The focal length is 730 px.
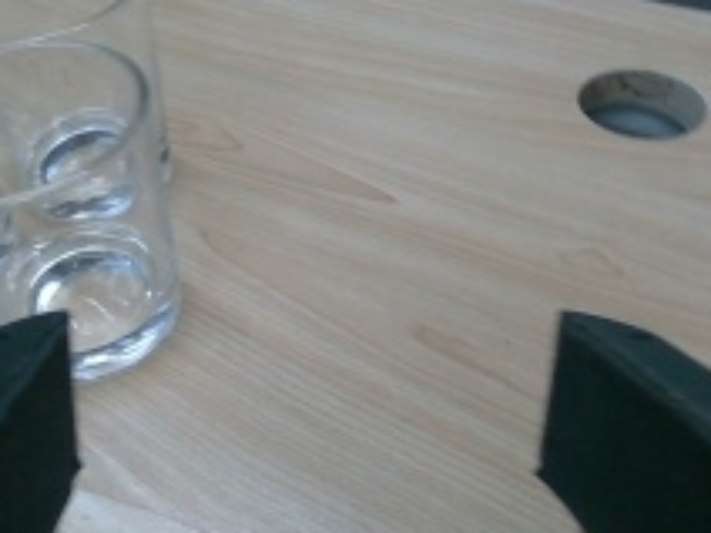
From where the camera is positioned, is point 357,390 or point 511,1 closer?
point 357,390

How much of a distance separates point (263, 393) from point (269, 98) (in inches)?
6.28

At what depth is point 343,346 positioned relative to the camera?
241mm

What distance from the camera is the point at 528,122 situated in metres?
0.322

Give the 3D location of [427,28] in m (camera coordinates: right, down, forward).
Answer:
(0.034, -0.116, 0.374)

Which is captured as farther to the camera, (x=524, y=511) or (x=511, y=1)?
(x=511, y=1)

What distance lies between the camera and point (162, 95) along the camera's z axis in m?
0.338

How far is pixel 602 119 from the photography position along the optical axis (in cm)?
32.8

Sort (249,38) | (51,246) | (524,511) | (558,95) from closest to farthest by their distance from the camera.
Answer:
1. (51,246)
2. (524,511)
3. (558,95)
4. (249,38)

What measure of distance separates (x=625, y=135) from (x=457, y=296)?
0.116 meters

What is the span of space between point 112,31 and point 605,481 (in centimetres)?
20.0

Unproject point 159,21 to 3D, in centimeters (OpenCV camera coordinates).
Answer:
(-10.5, -13.0, 38.4)

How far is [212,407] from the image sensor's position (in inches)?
8.79

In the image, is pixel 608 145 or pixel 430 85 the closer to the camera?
pixel 608 145

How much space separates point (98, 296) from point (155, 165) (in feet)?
0.137

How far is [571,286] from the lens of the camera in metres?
0.259

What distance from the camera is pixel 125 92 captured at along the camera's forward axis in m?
0.203

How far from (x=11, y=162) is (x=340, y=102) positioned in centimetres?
15.2

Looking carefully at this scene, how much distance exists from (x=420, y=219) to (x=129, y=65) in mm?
125

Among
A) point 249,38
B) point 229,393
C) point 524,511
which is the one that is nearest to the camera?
point 524,511

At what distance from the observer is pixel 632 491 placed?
0.278 feet

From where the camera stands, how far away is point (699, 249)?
27.2cm

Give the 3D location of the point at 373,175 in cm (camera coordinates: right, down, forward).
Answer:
(0.6, -3.6, 29.9)
